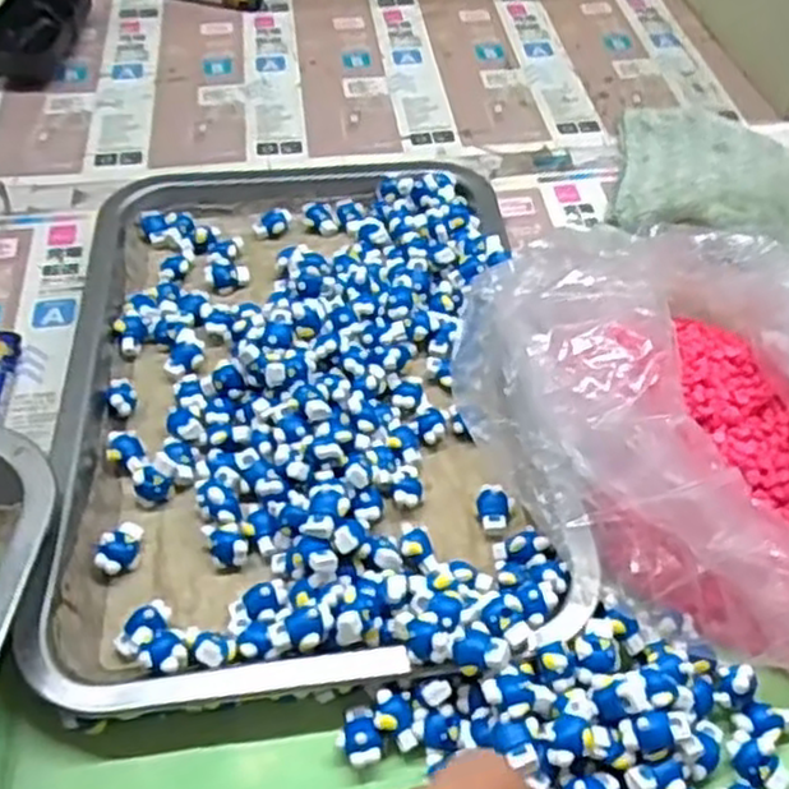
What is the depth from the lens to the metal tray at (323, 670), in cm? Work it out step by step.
Edges: (316, 166), (204, 706)
Physical span parallel to the image plane: about 25.3 cm
Span in pixels = sqrt((316 - 204)^2 + (706 - 166)^2) = 551 px
Focal length: about 910 px
Depth = focal length * physical span / span in pixels = 910 * 25.3 / 551 = 41.8 cm
